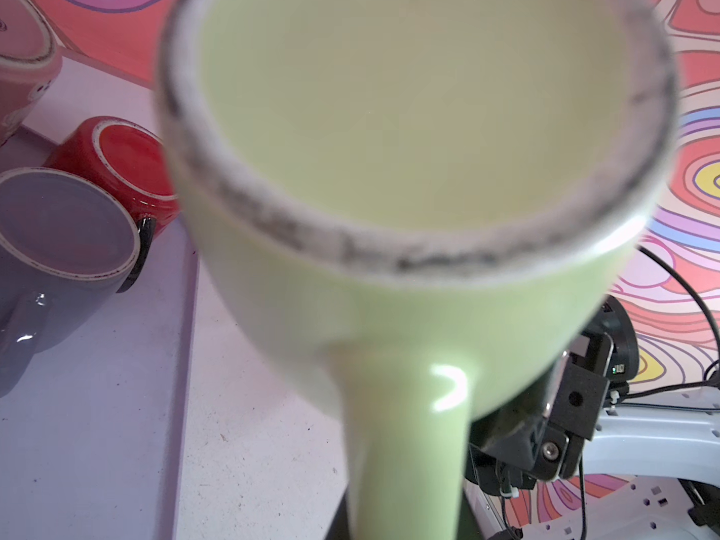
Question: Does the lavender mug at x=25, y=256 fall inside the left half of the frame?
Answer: yes

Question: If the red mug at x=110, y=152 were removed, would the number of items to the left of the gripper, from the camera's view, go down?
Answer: yes

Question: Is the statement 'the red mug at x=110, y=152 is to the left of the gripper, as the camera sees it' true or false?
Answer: true

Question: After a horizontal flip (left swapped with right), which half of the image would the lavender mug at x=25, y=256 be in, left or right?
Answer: right

